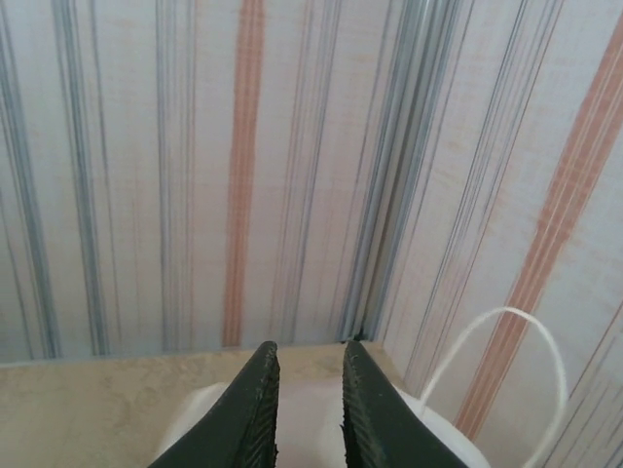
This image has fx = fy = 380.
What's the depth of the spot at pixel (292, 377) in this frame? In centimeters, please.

62

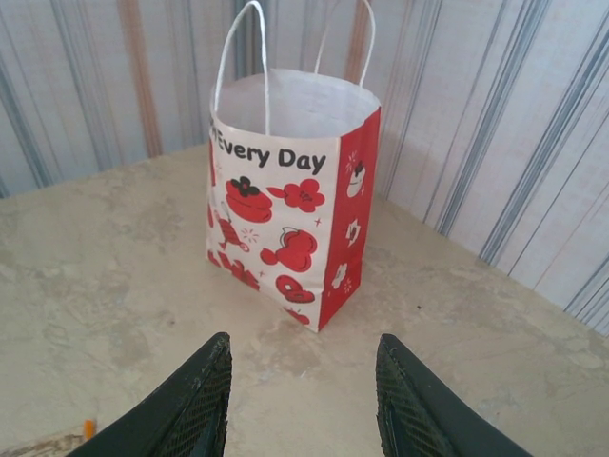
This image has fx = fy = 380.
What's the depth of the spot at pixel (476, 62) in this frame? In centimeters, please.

52

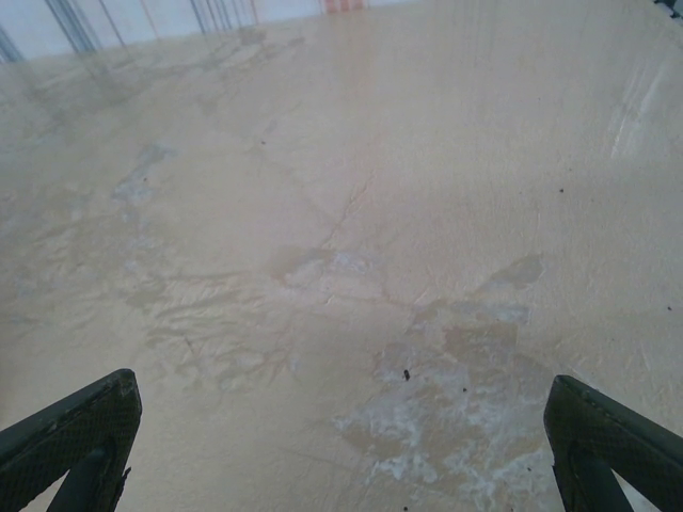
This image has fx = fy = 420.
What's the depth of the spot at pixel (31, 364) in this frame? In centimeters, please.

19

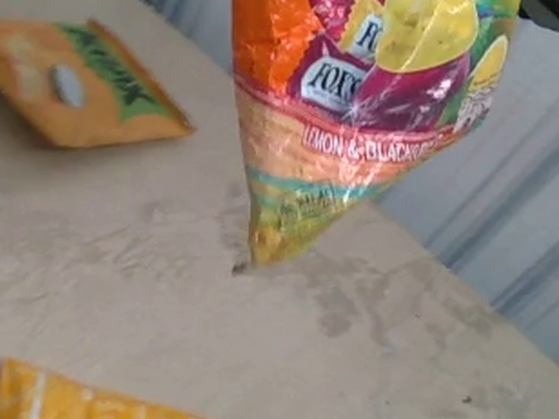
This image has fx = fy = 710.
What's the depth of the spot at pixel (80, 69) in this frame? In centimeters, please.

59

